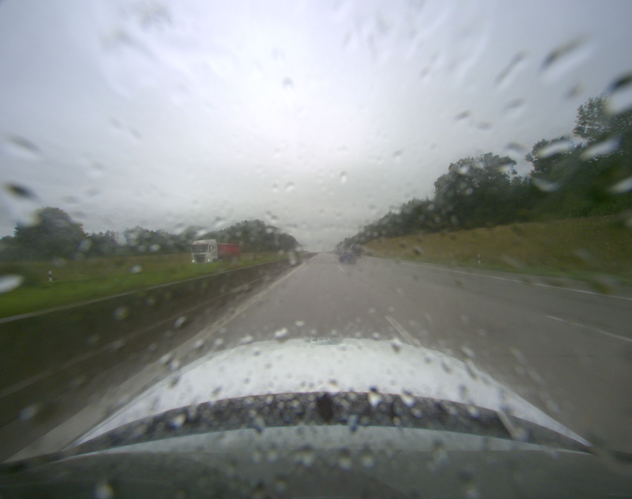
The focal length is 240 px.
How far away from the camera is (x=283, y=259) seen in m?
18.7

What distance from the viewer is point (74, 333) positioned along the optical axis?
2.89m

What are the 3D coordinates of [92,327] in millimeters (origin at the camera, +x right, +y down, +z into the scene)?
(-2970, 1021, 3085)

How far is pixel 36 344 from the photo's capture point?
2461 mm

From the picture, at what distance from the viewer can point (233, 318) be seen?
5412 millimetres

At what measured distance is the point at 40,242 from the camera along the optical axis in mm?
31459

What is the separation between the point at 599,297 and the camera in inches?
280

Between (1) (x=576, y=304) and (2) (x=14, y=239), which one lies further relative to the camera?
(2) (x=14, y=239)

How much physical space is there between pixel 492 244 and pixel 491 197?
43.3m

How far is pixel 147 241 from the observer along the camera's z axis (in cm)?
5859

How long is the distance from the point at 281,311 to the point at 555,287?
1042cm

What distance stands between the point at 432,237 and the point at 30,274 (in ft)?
182

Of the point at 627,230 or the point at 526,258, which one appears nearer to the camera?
the point at 627,230

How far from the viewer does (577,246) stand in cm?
1613

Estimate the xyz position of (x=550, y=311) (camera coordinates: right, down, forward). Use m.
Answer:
(5.37, 1.47, 5.51)

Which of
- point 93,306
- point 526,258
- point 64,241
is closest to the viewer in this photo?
point 93,306

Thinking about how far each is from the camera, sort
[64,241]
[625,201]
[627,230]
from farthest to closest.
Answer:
[64,241] > [625,201] > [627,230]

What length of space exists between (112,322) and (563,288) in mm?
13045

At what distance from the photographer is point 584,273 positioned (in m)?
11.3

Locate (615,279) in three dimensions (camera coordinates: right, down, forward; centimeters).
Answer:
(1230, 129, 986)

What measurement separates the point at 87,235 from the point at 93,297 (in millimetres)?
45661

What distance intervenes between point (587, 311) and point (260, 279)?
10.5m

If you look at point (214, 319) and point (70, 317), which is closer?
point (70, 317)
